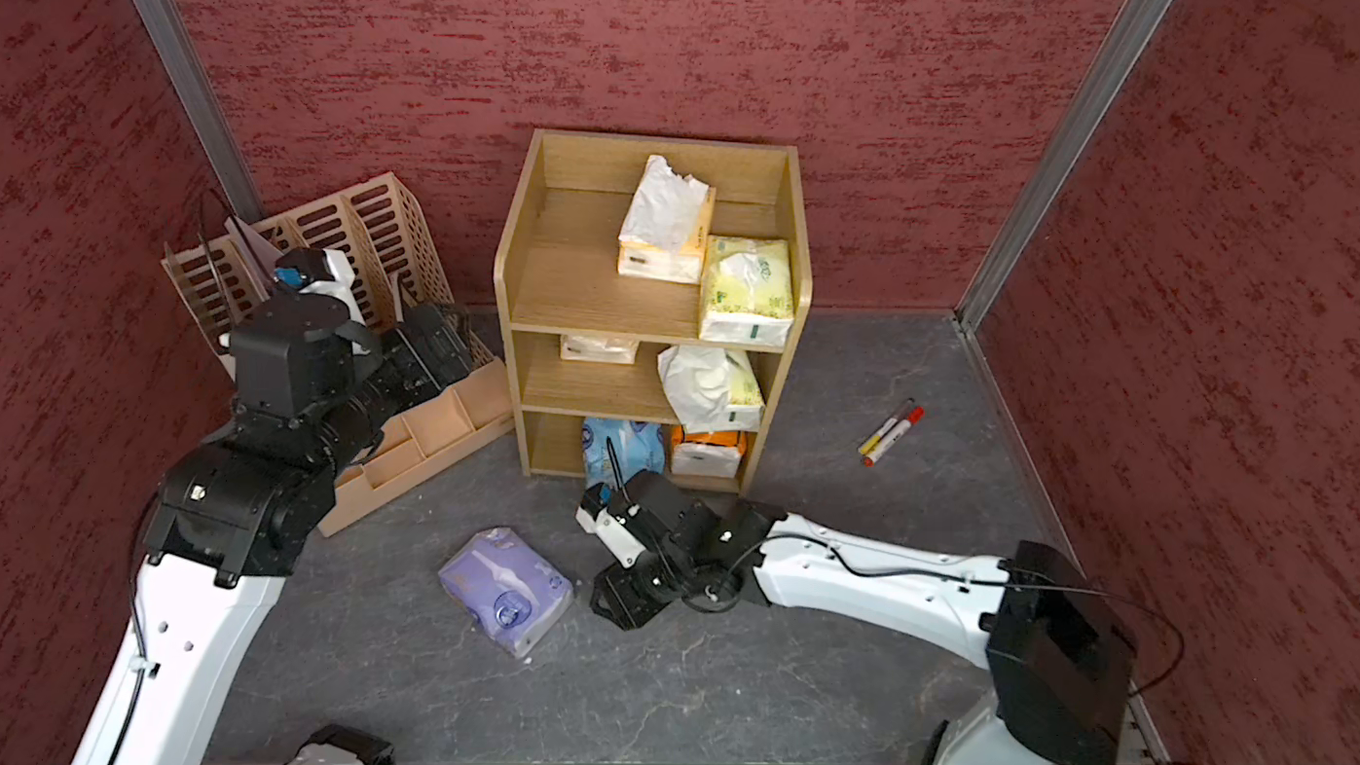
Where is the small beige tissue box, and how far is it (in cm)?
(603, 349), 90.7 cm
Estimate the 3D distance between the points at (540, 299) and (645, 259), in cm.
12.7
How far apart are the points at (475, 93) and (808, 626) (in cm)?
82.4
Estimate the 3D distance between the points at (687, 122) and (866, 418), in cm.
52.5
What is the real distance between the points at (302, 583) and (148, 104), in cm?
63.3
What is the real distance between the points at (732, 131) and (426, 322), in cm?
62.9
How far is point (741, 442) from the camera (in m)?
0.960
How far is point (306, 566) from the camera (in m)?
0.935
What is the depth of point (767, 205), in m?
0.907
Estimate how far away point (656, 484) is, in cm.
65.4
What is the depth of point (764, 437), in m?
0.883
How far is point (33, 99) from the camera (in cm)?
69.5
